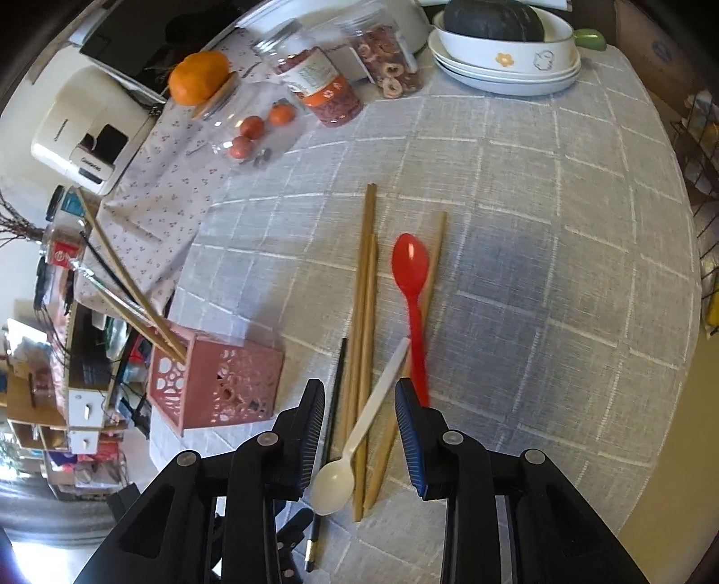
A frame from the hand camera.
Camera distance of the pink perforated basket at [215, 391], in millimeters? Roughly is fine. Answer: 181 millimetres
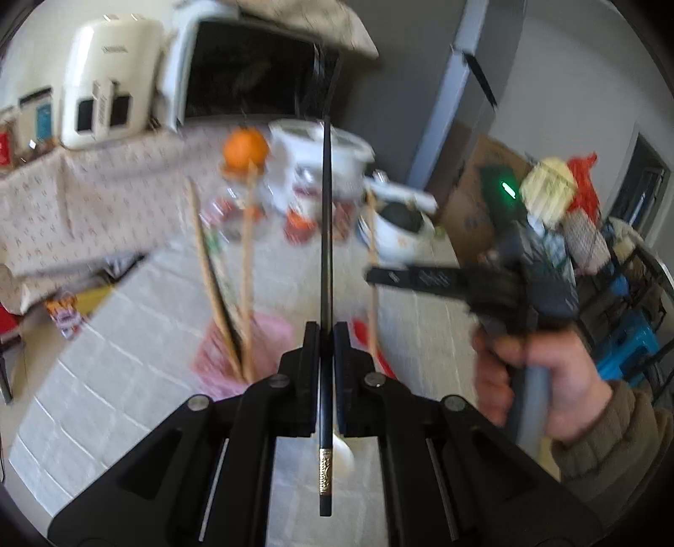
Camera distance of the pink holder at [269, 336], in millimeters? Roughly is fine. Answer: 239 millimetres
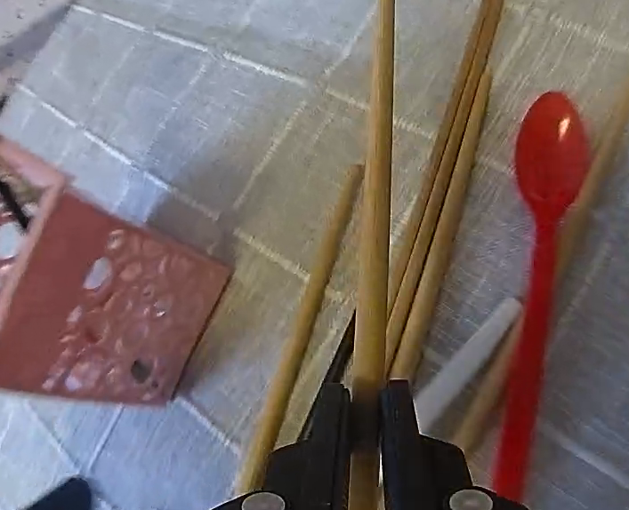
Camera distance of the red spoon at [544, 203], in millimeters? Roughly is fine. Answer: 176 millimetres
